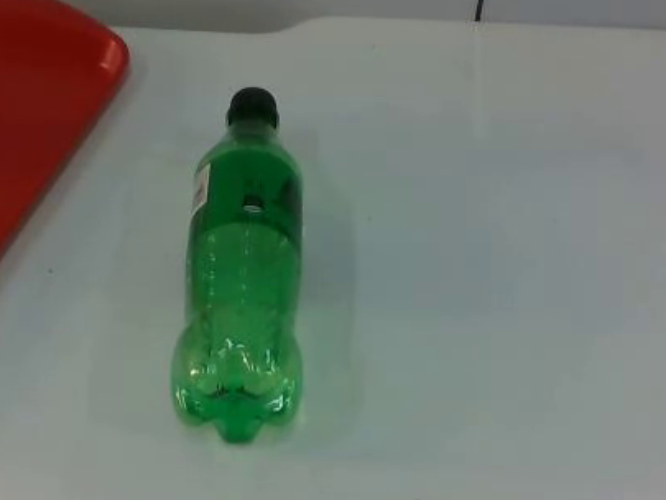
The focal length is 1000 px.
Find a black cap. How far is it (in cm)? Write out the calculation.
Pixel: (252, 104)
Edge pixels: (231, 105), (277, 108)
Apparent span = √((277 - 231)² + (108 - 105)²) = 46 px
True span ≈ 2.7 cm
Depth = focal length · true span / apparent span = 1000 · 2.7 / 46 = 58.7 cm
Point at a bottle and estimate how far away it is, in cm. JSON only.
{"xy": [239, 361], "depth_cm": 45.0}
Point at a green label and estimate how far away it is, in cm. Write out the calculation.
Pixel: (245, 186)
Edge pixels: (196, 186), (301, 202)
Apparent span = √((301 - 196)² + (202 - 186)²) = 106 px
True span ≈ 5.7 cm
Depth = focal length · true span / apparent span = 1000 · 5.7 / 106 = 53.8 cm
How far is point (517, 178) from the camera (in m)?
0.611
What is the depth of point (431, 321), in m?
0.535
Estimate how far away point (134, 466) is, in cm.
47.5
